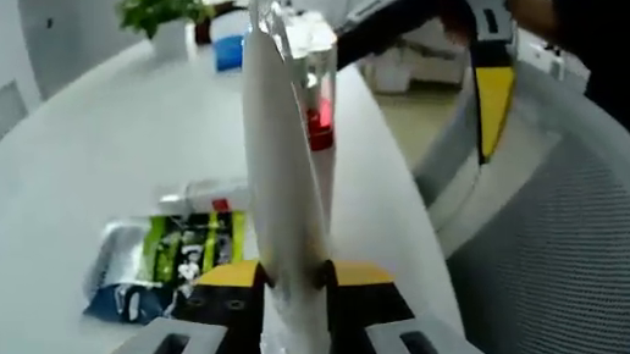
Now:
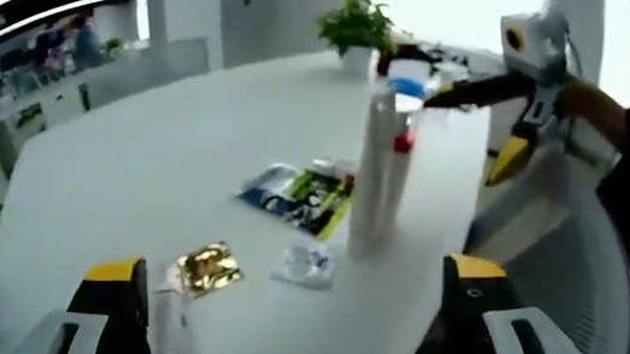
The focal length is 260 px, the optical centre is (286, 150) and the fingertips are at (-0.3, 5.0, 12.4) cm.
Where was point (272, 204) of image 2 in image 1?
[135, 306]
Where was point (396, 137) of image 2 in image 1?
[307, 109]
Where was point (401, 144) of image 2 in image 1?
[316, 120]
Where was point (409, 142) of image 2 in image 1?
[325, 116]
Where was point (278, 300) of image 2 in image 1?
out of view
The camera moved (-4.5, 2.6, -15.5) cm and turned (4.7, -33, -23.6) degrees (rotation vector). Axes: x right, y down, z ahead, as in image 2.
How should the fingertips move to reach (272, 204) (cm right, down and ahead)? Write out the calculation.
Same point in image 1: (135, 306)
Lens distortion: too large to triangulate
Depth by eye ≈ 35.5 cm
Right of the camera = (x - centre x) · depth / focal length = (272 - 286) · 35.5 / 260 = -1.9 cm
Down from the camera = (y - centre y) · depth / focal length = (204 - 150) · 35.5 / 260 = 7.4 cm
Offset = (right, down, depth) - fingertips = (-1.9, 7.4, 35.5) - (-0.3, 5.0, 12.4) = (-1.6, 2.4, 23.1) cm
Would closing now pinch that exact spot? no
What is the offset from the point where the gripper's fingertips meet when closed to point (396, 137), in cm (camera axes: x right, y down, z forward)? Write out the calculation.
Same point in image 1: (307, 109)
Lens distortion: too large to triangulate
Depth by eye ≈ 24.2 cm
Right of the camera ≈ 10.9 cm
Down from the camera ≈ -1.3 cm
Offset = (right, down, depth) - fingertips = (10.9, -1.3, 24.2) - (-0.3, 5.0, 12.4) = (11.2, -6.3, 11.8) cm
Would closing now pinch that exact spot? no
